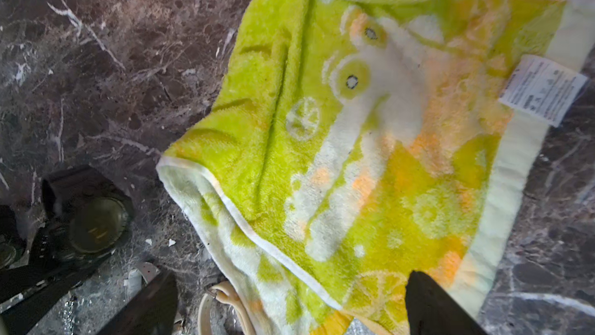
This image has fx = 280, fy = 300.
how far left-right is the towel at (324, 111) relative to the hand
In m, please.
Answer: Approximately 0.025 metres right.
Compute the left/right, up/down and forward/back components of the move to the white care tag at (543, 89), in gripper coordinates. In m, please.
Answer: Move the gripper 0.153 metres right, 0.032 metres up and 0.098 metres forward.
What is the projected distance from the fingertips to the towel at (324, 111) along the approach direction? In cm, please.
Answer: Roughly 12.7 centimetres ahead of the tips.
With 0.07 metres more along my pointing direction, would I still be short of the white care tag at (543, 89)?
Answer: yes
